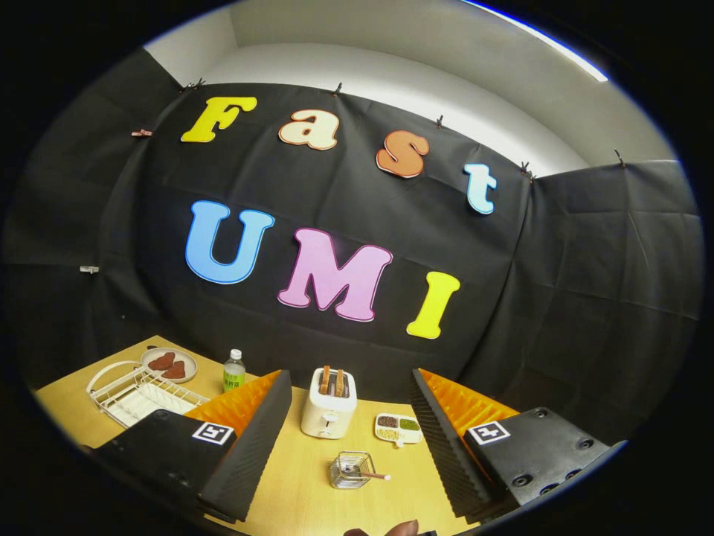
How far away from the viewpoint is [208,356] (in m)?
0.767

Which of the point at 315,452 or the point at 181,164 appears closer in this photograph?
the point at 315,452

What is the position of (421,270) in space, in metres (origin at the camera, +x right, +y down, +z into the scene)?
(0.243, 0.010, 0.901)

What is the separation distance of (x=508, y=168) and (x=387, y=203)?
77.2cm

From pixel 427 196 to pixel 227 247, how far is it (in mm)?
787

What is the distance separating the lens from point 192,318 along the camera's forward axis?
759 mm

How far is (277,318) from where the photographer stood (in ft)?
2.654

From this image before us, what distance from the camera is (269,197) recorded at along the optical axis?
0.808 meters

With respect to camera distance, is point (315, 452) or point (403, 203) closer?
point (315, 452)

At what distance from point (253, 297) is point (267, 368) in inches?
12.35

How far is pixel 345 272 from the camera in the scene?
33.27 inches

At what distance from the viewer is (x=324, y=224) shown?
2.758ft

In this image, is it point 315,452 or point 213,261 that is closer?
point 315,452

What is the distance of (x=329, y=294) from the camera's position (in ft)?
2.740

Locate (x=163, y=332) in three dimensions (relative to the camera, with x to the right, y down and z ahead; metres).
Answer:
(-0.812, 0.297, 0.745)

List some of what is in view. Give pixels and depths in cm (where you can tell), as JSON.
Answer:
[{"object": "little wire basket", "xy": [352, 469]}, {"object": "white wire dish rack", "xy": [134, 394]}, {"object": "clear bottle", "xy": [234, 371]}, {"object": "wooden table", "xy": [297, 491]}, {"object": "plate", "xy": [188, 366], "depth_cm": 59.4}, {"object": "small divided dish", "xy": [399, 428], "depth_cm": 57.5}]

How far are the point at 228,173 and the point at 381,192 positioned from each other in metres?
0.596

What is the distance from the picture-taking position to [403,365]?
0.888 metres
